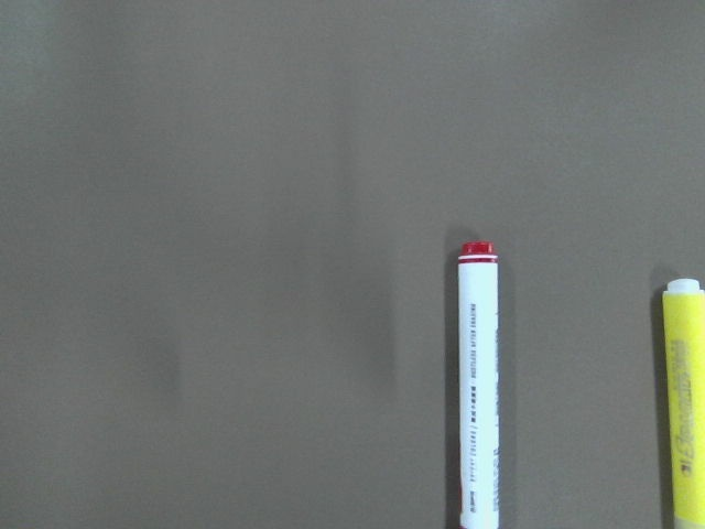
Operator: Give me the range from the camera to the surface at x=279, y=27.
Options: 0.138 m | 0.221 m
Robot: 0.221 m
Operator: What's the depth of the surface at x=590, y=191 in this frame?
Options: 1.022 m | 0.477 m | 0.222 m | 2.189 m
Robot: 0.222 m
Operator: the depth at the surface at x=414, y=351?
Options: 0.445 m | 0.215 m | 0.920 m
Robot: 0.215 m
Operator: Give the depth of the surface at x=268, y=511 relative to the camera.
Options: 1.161 m | 0.209 m | 0.656 m | 0.370 m
Robot: 0.209 m
Operator: Find the depth of the surface at x=594, y=255.
Options: 0.128 m | 0.074 m | 0.043 m | 0.221 m
Robot: 0.221 m
Operator: Find the depth of the surface at x=457, y=478.
Options: 0.366 m | 0.213 m | 0.628 m
Robot: 0.213 m
Operator: Let me check the distance from the surface at x=590, y=191 to the surface at x=279, y=27.
Options: 0.107 m | 0.217 m | 0.153 m | 0.309 m
Robot: 0.153 m
